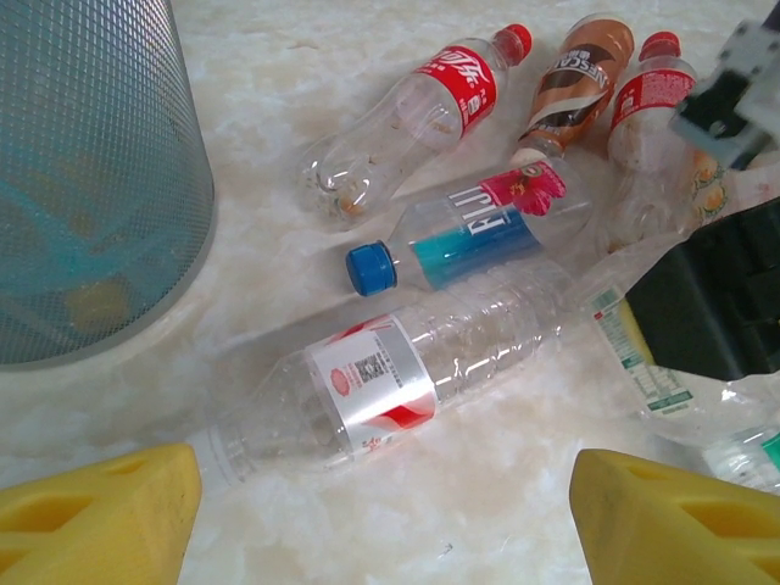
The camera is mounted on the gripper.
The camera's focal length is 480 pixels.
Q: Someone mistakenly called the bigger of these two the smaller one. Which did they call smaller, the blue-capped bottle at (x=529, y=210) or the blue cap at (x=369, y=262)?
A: the blue-capped bottle
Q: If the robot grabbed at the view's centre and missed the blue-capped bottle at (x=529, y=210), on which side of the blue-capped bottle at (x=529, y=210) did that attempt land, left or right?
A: left
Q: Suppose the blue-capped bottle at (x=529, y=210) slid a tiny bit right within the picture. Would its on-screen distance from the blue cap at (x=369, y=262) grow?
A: yes
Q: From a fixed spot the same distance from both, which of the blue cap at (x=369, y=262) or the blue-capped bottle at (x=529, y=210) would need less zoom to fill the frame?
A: the blue-capped bottle
